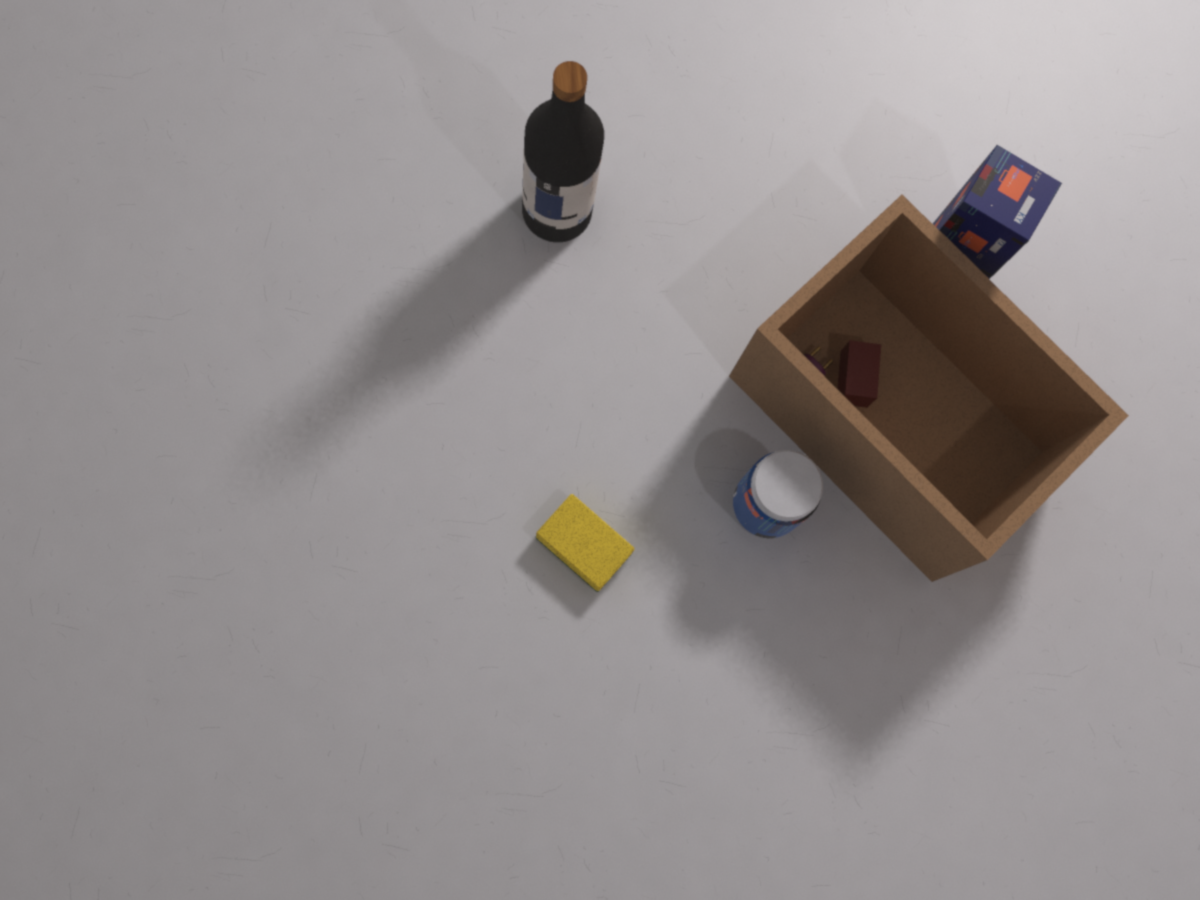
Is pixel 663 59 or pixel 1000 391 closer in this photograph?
pixel 1000 391

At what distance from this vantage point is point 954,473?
145.7 cm

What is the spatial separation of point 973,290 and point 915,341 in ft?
0.508

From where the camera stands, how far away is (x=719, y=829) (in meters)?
1.367

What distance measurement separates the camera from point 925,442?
1.462 meters

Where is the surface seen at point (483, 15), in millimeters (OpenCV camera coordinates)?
(-129, -481, 1535)

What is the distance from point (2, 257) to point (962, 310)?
98.5 centimetres

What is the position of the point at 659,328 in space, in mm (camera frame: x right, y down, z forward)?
(63, -129, 1472)

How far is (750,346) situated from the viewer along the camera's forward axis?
135.0 centimetres

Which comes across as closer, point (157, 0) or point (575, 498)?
point (575, 498)

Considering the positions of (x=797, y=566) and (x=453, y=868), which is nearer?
(x=453, y=868)

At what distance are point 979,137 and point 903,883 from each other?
0.805 meters

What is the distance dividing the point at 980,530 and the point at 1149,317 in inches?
14.05

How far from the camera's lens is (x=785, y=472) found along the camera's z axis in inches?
52.55

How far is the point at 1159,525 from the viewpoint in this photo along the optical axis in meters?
1.463

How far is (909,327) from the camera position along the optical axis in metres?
1.488

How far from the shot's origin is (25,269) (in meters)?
1.439
